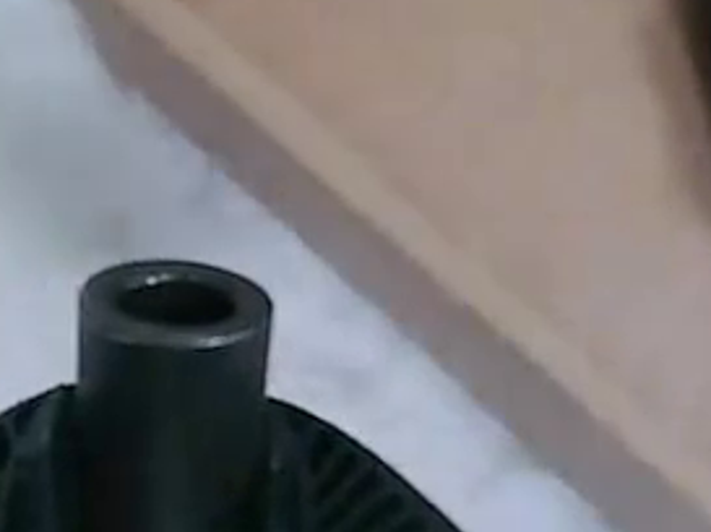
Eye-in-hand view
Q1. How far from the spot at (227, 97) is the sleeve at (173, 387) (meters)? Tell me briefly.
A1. Approximately 0.038 meters.

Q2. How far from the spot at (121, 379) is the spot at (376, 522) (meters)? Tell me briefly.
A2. Approximately 0.026 meters.

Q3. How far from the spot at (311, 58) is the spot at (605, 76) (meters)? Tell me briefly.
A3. Approximately 0.043 meters.

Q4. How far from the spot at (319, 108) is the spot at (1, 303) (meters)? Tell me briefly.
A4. Approximately 0.054 meters.

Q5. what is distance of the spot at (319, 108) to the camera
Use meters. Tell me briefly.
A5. Roughly 0.172 meters.

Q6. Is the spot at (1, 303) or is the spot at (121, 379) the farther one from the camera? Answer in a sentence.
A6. The spot at (1, 303) is farther.

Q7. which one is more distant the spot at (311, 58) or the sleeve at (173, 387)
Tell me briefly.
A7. The spot at (311, 58), I'd say.

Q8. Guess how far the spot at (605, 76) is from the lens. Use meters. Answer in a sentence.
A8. That's 0.179 meters.

